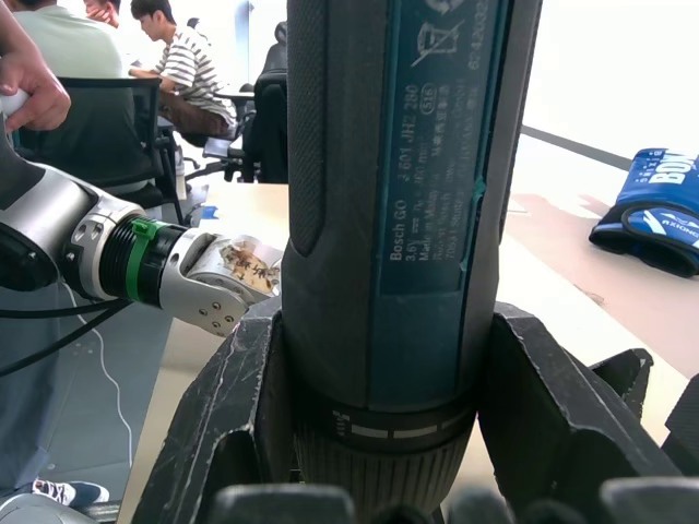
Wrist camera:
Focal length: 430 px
Depth estimate for the electric screwdriver located at [399, 218], please. Give it in cm. Answer in a sentence.
Answer: It's about 5.9 cm away.
Taking 3 cm as the threshold, is point [217, 356] beyond it from the camera?
Answer: Yes
Depth reading at point [486, 397]? Give it in cm. Tell me briefly.
Answer: About 7.8 cm from the camera.
I'm trying to tell which is farther from the camera, point [492, 417] or point [252, 262]. Tell me briefly.
Answer: Probably point [252, 262].
Estimate the camera's range to point [435, 500]. Give it in cm. Tell me briefly.
Answer: 8.6 cm or so.
